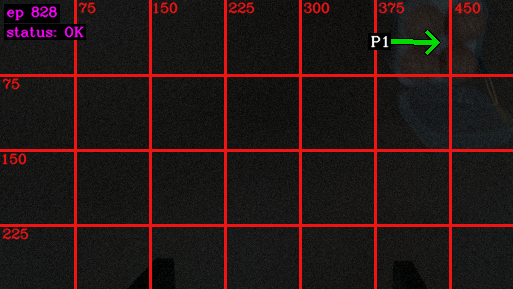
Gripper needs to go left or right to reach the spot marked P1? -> right
